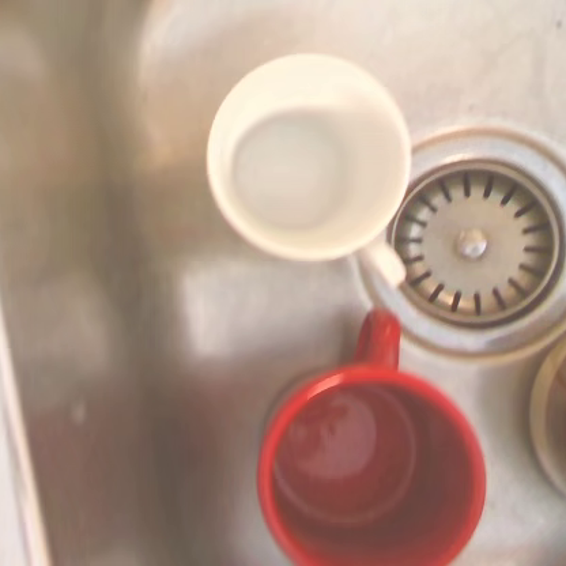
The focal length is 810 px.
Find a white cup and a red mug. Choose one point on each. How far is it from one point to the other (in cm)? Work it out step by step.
White cup: at (309, 143), depth: about 41.2 cm
Red mug: at (373, 471), depth: about 42.3 cm
Gap in the image plane: about 17.2 cm
Depth gap = 42.3 - 41.2 = 1.1 cm
Distance = sqrt(gap in the image plane^2 + depth gap^2) = sqrt(17.2^2 + 1.1^2) = 17.2 cm
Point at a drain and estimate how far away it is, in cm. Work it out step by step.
Location: (475, 236)
Edges: (457, 165), (499, 322)
Apparent size = sqrt((499 - 457)^2 + (322 - 165)^2) = 163 px
True size: about 8.5 cm
Distance = focal length * true size / apparent size = 810 * 8.5 / 163 = 42.2 cm
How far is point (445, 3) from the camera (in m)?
0.421
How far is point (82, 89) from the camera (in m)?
0.393
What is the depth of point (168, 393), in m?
0.425
